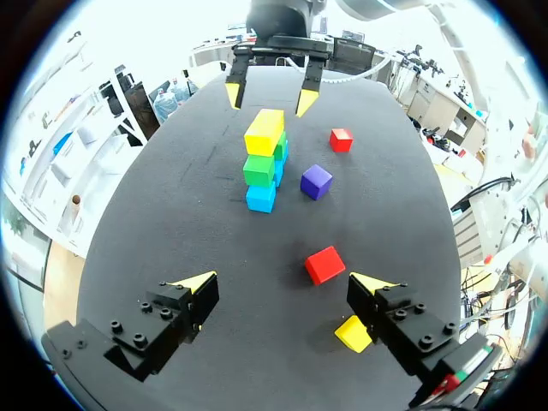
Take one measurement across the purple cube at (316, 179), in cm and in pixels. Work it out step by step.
Physical span ~ 4.1 cm
Edges: (306, 194), (324, 170)
Span in pixels = sqrt((324 - 306)**2 + (194 - 170)**2) = 30 px
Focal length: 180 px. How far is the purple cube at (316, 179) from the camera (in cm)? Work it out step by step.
Distance from the camera = focal length * physical span / span in pixels = 180 * 4.1 / 30 = 24.6 cm
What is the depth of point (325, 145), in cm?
30.7
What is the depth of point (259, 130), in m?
0.187
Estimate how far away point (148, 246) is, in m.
0.207
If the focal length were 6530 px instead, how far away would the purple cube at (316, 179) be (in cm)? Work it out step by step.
Distance from the camera = focal length * physical span / span in pixels = 6530 * 4.1 / 30 = 892.4 cm
